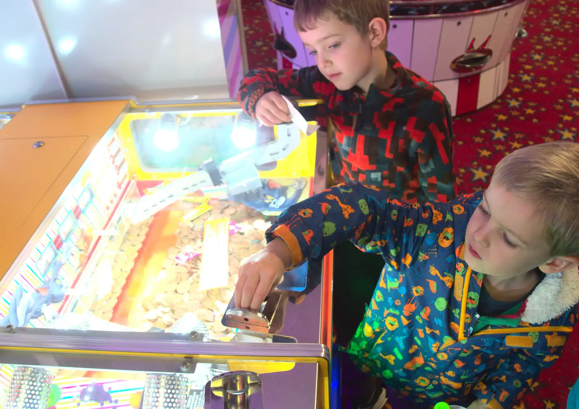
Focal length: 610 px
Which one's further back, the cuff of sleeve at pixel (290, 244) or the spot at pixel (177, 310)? The spot at pixel (177, 310)
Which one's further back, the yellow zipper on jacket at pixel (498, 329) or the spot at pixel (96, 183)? The spot at pixel (96, 183)
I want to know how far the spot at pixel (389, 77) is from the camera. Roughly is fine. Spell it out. One hundred forty-two centimetres
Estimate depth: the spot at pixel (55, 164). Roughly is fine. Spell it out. One hundred thirty-five centimetres
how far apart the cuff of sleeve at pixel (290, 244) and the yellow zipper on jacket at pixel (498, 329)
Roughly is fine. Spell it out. Forty-two centimetres
